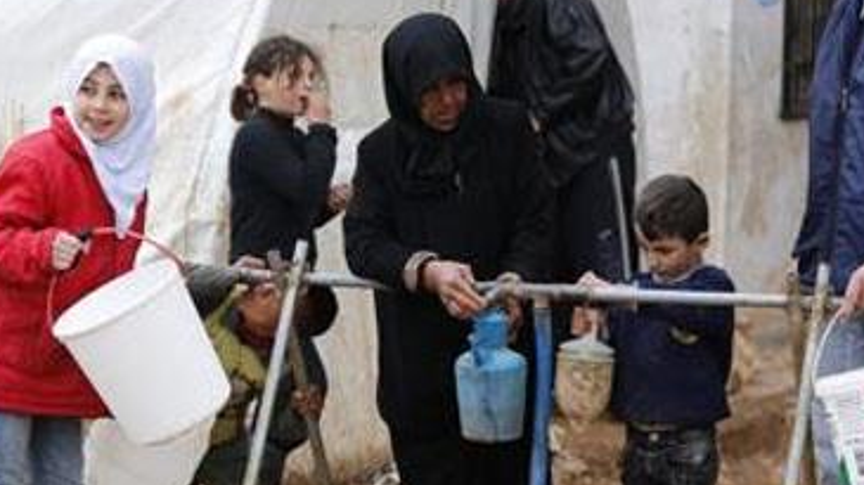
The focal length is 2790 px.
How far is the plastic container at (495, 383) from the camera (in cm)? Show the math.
Endpoints: (492, 307), (492, 444)
Physical size ≈ 30.7 cm
Size in pixels = 444 - 307 = 137 px
Distance = focal length × physical size / size in pixels = 2790 × 30.7 / 137 = 625.2 cm
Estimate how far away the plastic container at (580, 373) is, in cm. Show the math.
Endpoints: (587, 335), (583, 423)
Physical size ≈ 20.0 cm
Size in pixels = √((587 - 583)² + (423 - 335)²) = 88 px
Distance = focal length × physical size / size in pixels = 2790 × 20.0 / 88 = 634.1 cm
